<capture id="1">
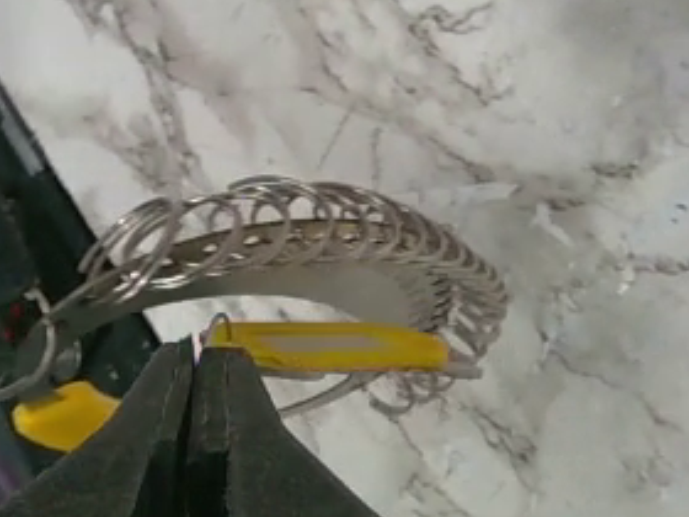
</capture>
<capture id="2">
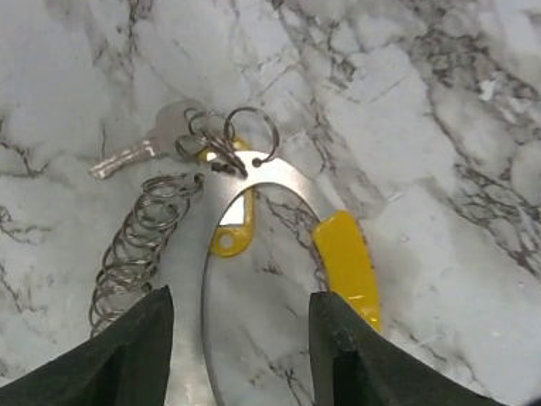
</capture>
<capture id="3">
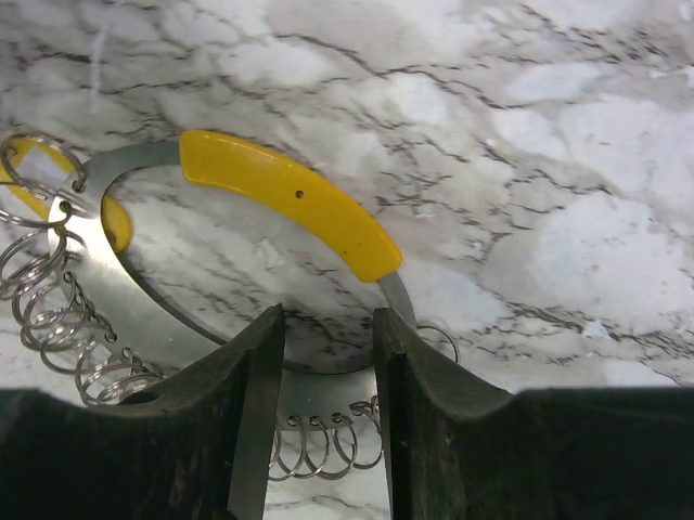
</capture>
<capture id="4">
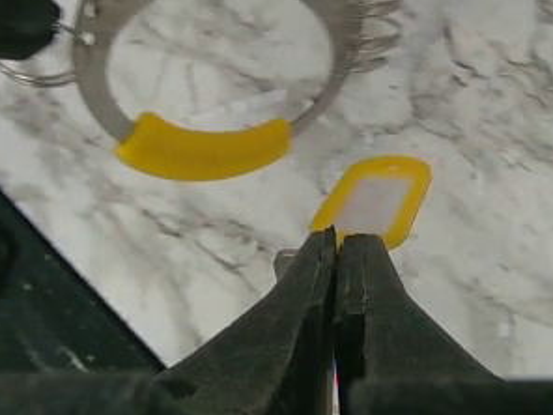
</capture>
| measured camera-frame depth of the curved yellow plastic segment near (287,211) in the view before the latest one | 14.2 centimetres |
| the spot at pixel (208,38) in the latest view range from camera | 37.6 centimetres |
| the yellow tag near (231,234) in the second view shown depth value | 22.2 centimetres |
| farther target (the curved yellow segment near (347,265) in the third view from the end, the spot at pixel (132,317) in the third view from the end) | The curved yellow segment near (347,265) in the third view from the end |
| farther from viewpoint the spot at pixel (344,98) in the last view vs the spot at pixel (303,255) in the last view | The spot at pixel (344,98) in the last view |
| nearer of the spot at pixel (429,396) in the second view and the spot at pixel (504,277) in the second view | The spot at pixel (429,396) in the second view |
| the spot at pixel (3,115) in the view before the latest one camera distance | 13.5 centimetres |
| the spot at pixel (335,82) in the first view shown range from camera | 38.8 centimetres |
